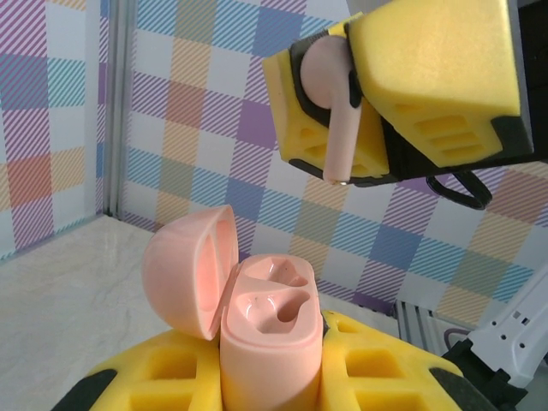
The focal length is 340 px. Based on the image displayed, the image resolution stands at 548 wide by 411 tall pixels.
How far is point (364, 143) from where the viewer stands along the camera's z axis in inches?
3.99

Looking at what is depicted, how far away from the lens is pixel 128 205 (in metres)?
0.876

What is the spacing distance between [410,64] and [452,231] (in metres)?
0.706

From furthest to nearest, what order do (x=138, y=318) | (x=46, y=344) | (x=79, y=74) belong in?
(x=79, y=74)
(x=138, y=318)
(x=46, y=344)

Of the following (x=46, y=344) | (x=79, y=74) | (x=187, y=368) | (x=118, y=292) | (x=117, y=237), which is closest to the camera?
(x=187, y=368)

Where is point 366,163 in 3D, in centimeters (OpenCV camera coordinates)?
(3.2, -1.4, 11.1)

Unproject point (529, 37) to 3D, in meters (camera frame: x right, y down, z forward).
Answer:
(0.086, -0.056, 0.111)

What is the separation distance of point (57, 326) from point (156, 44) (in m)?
0.579

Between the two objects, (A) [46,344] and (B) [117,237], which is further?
(B) [117,237]

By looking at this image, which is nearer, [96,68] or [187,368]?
[187,368]

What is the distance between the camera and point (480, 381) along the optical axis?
0.384 metres

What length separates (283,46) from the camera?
65.6cm

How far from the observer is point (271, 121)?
0.707m

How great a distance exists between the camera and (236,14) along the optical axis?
2.165 feet

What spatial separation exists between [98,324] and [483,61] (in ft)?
1.891

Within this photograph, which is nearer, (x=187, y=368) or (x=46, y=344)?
(x=187, y=368)

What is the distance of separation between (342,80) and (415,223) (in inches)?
27.09

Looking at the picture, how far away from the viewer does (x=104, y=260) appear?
0.652 meters

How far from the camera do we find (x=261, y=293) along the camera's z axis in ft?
0.242

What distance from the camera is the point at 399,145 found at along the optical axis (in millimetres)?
129

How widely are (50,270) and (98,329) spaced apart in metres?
0.177

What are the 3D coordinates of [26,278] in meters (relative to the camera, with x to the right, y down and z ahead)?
(-0.410, 0.122, 0.562)

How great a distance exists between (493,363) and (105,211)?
847mm
